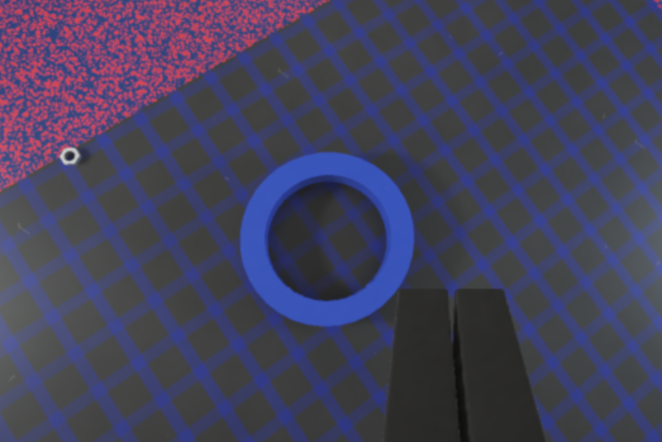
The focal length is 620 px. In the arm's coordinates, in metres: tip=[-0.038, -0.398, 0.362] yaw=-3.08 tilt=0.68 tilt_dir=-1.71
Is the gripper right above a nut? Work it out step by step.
Nut: pixel (67, 152)
Where the gripper would land if lowered vertically: (349, 305)
Error right in the picture ≈ -0.175 m
Error up in the picture ≈ 0.091 m
Picture right, in the arm's axes = (cos(yaw), sin(yaw)) = (cos(-3.08), sin(-3.08)) = (-0.998, -0.062)
Picture up, in the arm's axes = (-sin(yaw), cos(yaw)) = (0.062, -0.998)
Move = error right · picture right + error up · picture up = -0.175 · (-0.998, -0.062) + 0.091 · (0.062, -0.998) = (0.180, -0.080) m
Target = tip + move = (-0.038, -0.398) + (0.180, -0.080) = (0.142, -0.478) m
Distance to move = √(0.180² + (-0.080)²) = 0.197 m
Lined up (within 0.02 m)? 0.197 ≥ 0.02, so no
